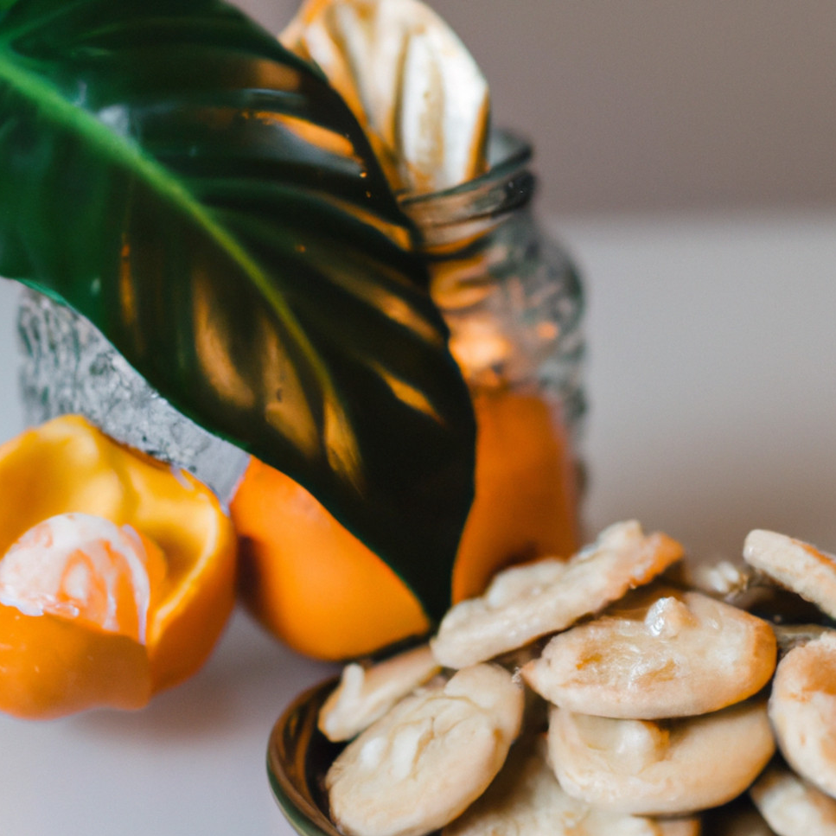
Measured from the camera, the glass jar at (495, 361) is 41.0 cm away.
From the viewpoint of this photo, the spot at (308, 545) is 39.0 cm away.
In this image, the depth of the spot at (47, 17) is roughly 36.8 cm.
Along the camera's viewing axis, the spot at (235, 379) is 36.2 cm out.
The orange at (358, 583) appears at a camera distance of 39.4 cm.
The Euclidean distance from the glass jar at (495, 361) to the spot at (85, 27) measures 11.3 cm.
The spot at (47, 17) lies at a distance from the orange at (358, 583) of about 13.3 cm.
